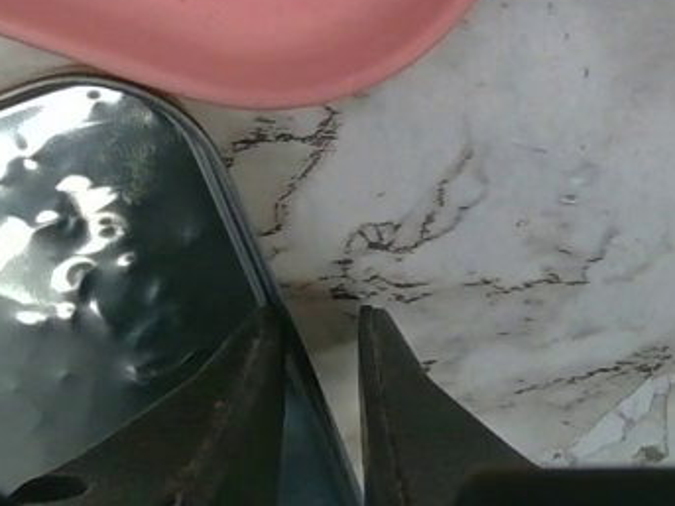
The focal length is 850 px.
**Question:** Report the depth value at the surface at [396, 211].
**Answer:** 146 millimetres

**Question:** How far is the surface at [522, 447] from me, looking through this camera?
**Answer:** 172 millimetres

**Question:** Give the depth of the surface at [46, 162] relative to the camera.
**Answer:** 132 millimetres

